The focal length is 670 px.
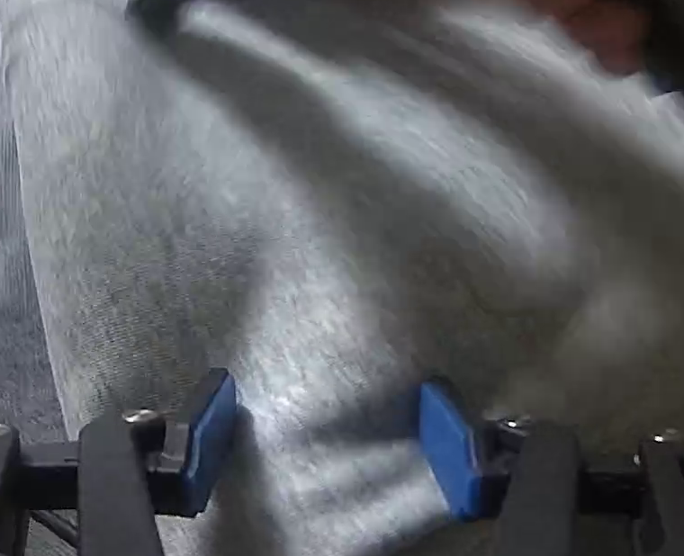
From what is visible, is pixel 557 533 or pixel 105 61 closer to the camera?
pixel 557 533

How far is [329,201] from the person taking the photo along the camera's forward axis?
16.1 cm

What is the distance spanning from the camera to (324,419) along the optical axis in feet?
0.47

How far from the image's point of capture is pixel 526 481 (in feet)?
0.28

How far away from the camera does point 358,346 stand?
146 mm

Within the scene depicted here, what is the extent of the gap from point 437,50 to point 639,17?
70 mm

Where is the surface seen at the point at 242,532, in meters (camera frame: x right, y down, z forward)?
(-0.021, 0.055, 0.136)

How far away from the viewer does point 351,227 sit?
158mm

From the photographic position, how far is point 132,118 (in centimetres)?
16.8

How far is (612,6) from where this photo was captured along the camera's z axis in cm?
15.7

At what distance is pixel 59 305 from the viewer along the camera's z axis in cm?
14.9

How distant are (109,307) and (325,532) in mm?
71

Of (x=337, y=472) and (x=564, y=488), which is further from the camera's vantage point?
(x=337, y=472)

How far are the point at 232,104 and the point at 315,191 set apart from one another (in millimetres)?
37

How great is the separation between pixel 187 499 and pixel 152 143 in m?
0.10

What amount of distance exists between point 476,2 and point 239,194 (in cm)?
12.0

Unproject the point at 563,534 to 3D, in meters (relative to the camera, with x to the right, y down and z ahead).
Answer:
(0.026, 0.031, 0.072)

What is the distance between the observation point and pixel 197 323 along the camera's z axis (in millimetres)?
151

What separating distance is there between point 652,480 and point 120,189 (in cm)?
13.4

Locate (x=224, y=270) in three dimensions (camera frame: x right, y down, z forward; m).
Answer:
(-0.028, -0.002, 0.155)
